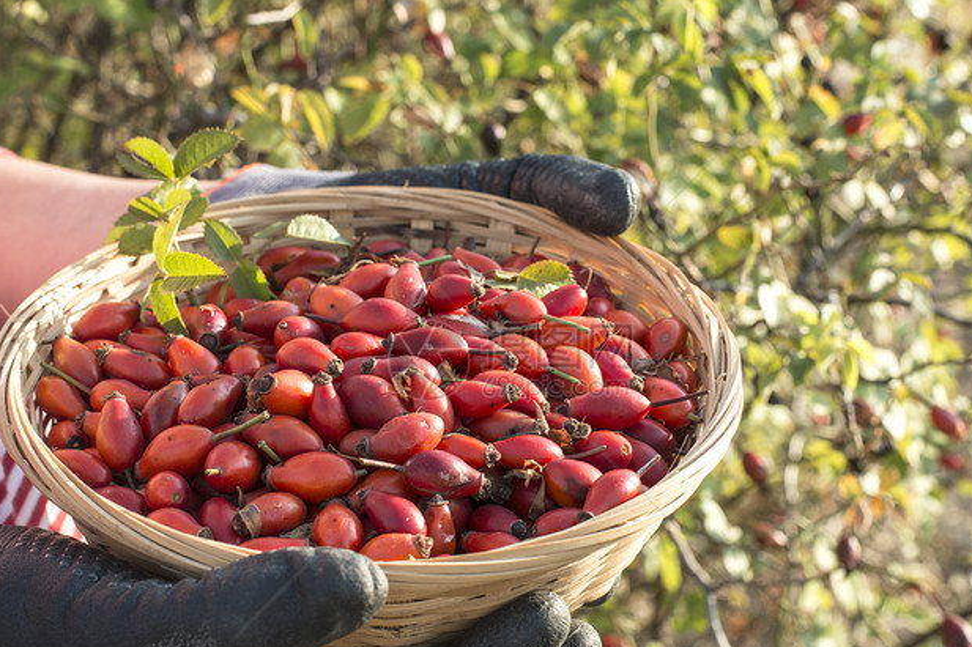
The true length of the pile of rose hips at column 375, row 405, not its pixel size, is 20.8 centimeters.
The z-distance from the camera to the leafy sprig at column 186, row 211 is 49.6 centimeters.
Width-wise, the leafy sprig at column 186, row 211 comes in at 5.5 centimeters.
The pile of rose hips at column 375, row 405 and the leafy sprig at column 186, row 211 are 8.5 centimeters apart.
